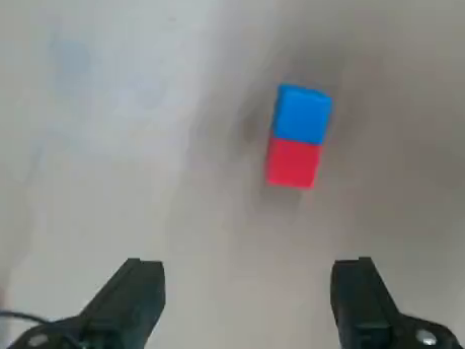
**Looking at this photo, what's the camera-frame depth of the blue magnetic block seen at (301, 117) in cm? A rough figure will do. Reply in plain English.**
From where the picture was taken, the blue magnetic block seen at (301, 117) is about 27 cm away.

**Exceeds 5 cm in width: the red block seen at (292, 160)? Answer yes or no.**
No

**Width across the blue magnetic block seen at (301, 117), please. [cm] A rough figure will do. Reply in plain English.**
From the image, the width of the blue magnetic block seen at (301, 117) is estimated at 4 cm.

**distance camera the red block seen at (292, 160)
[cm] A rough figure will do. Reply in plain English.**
The camera sees the red block seen at (292, 160) at a depth of 28 cm.

